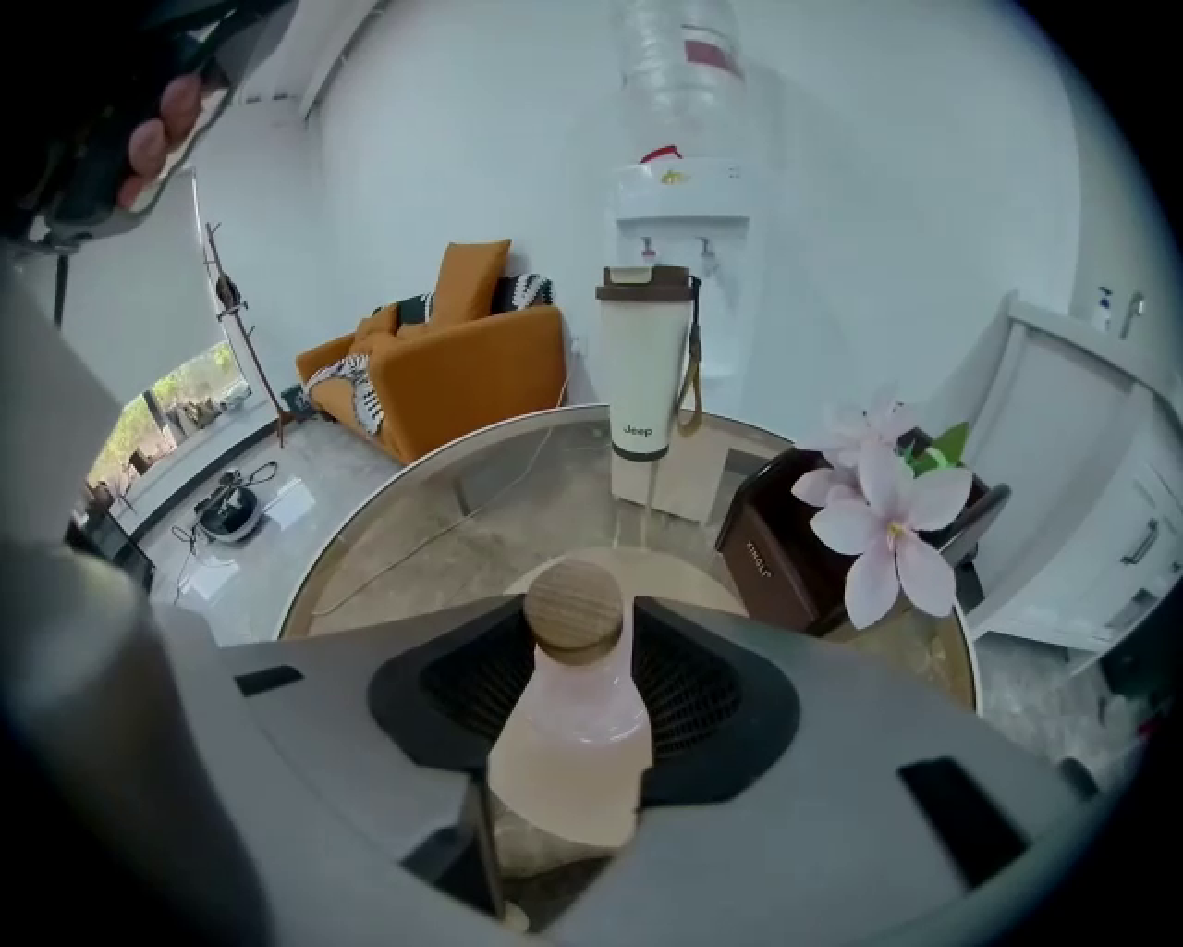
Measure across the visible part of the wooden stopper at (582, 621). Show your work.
Real size ≈ 3.4 cm
Edges: (549, 566), (602, 654)
Apparent size = √((602 − 549)² + (654 − 566)²) = 103 px
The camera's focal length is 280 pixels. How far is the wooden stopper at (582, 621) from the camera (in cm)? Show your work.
Depth = focal length × real size ÷ apparent size = 280 × 3.4 ÷ 103 = 9.2 cm
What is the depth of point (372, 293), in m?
1.418
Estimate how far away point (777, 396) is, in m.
0.731
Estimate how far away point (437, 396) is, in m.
0.649
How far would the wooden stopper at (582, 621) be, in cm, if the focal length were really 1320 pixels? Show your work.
Depth = focal length × real size ÷ apparent size = 1320 × 3.4 ÷ 103 = 43.6 cm
